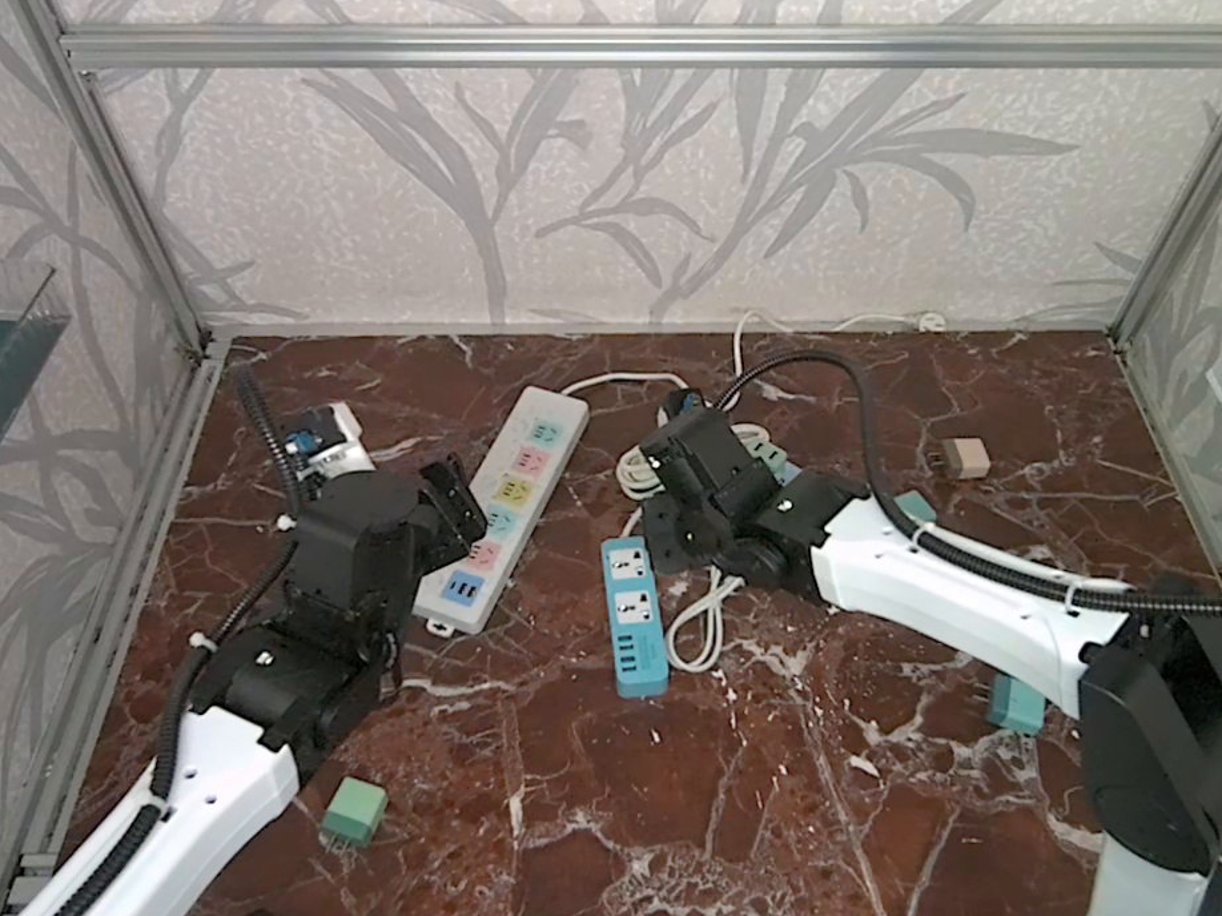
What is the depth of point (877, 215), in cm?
116.7
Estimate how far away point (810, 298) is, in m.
1.26
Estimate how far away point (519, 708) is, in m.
0.94
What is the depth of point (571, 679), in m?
0.95
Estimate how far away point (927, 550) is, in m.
0.58
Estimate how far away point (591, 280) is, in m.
1.24
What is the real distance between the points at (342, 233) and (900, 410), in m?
0.70
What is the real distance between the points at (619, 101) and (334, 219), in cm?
37.0
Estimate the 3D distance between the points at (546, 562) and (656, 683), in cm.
18.5
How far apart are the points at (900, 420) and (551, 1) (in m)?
0.61
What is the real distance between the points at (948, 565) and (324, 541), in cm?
35.7
